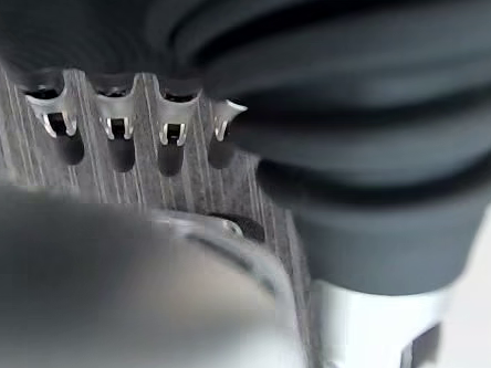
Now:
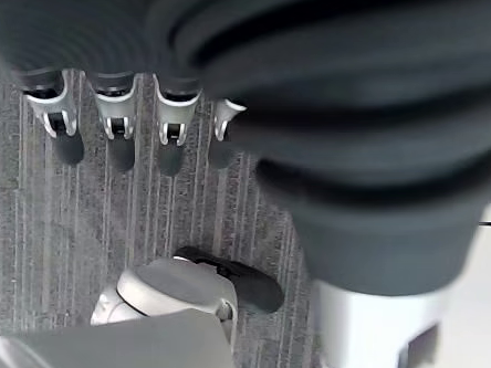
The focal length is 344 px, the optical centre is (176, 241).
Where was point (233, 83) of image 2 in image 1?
on the gripper
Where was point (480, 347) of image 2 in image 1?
hidden
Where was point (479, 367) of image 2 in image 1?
hidden
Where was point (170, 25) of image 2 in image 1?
on the gripper
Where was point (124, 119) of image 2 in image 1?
on the gripper
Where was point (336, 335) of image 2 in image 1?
on the gripper
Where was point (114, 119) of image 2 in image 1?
on the gripper
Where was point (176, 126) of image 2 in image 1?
on the gripper
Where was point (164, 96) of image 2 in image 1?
on the gripper
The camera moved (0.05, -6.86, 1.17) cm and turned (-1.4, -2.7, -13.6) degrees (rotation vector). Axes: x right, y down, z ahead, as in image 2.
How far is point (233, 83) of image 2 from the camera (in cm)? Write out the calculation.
Match in image 1: it moves with the camera, so can't triangulate
Depth ≈ 5.6 cm
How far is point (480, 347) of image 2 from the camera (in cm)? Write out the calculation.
Match in image 1: hidden, so can't triangulate
Depth ≈ 38.6 cm
